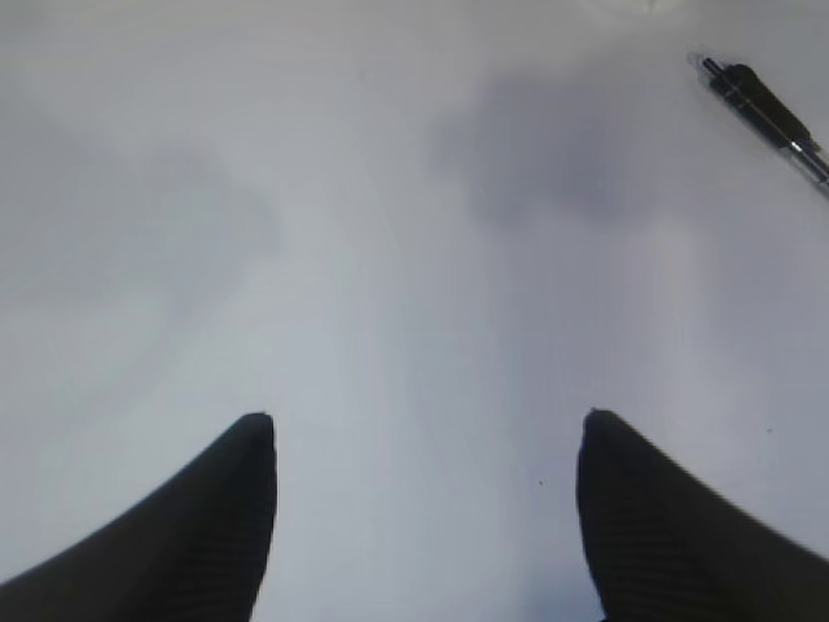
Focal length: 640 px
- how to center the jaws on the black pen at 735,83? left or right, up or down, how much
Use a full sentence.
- Getting the TCP in line with the black pen at 735,83 takes 13.5 centimetres to the right and 5.6 centimetres up.
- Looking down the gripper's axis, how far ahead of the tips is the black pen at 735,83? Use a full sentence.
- Moving straight along its axis, the tool tip reaches the level of the black pen at 735,83 after 19.2 centimetres.
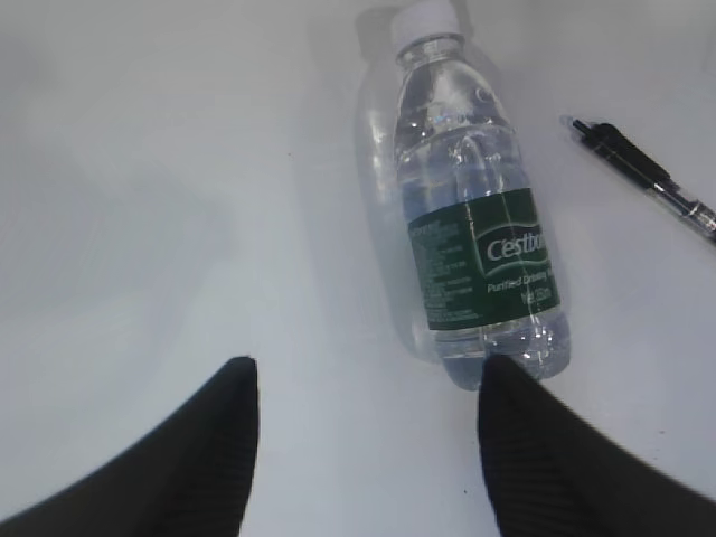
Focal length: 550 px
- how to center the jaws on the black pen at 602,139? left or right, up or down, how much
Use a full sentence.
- Getting the TCP in line with the black pen at 602,139 takes 12.3 centimetres to the right and 2.3 centimetres up.
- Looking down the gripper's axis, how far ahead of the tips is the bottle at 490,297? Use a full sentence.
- Moving straight along its axis, the tool tip reaches the level of the bottle at 490,297 after 10.9 centimetres.
